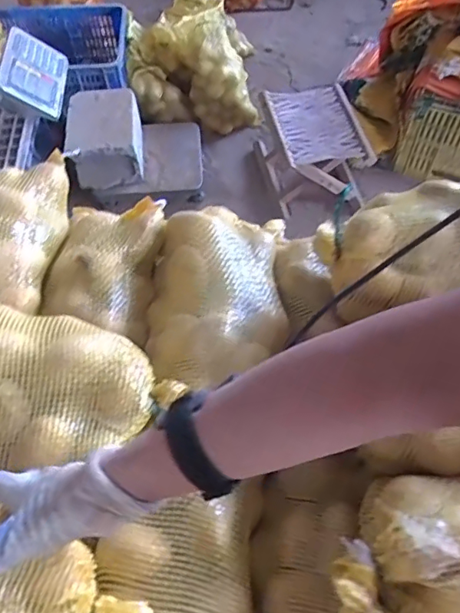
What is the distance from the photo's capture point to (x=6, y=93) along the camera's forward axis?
127.3cm

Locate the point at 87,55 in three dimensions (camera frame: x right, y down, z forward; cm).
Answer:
(-53.2, -93.9, 191.6)

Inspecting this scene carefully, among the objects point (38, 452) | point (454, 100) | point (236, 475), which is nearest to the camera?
point (236, 475)

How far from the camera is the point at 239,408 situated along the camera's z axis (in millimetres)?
334

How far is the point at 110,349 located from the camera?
1.868ft

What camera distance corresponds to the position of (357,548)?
1.525 feet

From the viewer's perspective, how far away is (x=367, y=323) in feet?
0.994

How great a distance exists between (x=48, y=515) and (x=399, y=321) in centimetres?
26.4

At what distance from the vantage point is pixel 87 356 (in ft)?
1.788

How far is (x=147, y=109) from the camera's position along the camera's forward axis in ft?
5.641

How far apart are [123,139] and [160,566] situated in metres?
1.213

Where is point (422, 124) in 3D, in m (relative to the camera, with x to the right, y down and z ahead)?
(0.566, -0.533, 1.474)

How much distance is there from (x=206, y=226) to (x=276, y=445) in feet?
1.435

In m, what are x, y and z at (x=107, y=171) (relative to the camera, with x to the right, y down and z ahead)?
(-0.350, -0.388, 1.486)

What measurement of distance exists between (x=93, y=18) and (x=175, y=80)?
14.05 inches

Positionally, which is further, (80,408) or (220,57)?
(220,57)

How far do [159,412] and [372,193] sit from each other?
1.256m

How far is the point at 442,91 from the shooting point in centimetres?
141.2

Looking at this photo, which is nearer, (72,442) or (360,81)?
(72,442)

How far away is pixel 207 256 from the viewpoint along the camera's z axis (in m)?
0.691

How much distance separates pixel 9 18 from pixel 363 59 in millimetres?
1285

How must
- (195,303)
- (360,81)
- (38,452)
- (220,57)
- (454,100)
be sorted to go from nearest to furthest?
(38,452) → (195,303) → (454,100) → (220,57) → (360,81)
